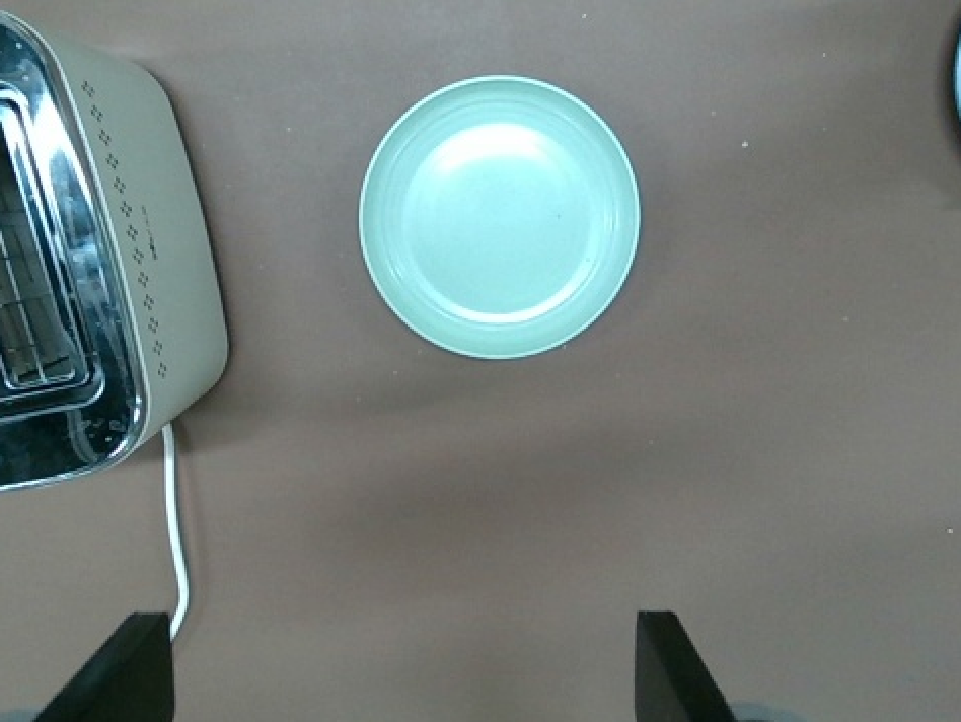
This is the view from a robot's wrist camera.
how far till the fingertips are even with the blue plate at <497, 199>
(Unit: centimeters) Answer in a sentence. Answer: Along the gripper's pointing direction, the blue plate at <497, 199> lies ahead of the fingertips by 41.9 cm.
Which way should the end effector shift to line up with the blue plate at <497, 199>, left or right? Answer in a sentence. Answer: The blue plate at <497, 199> is positioned to the gripper's right.
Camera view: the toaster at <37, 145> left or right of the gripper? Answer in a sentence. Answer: The lateral correction needed for the toaster at <37, 145> is to the left.
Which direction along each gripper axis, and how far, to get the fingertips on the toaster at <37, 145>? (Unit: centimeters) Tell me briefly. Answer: You'd move 20.1 cm left, 13.5 cm up and 24.1 cm forward.
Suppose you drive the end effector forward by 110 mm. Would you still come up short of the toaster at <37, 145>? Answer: Yes.
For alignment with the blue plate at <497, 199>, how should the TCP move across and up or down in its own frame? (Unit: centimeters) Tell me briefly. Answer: Shift 3.9 cm right and 12.1 cm up.
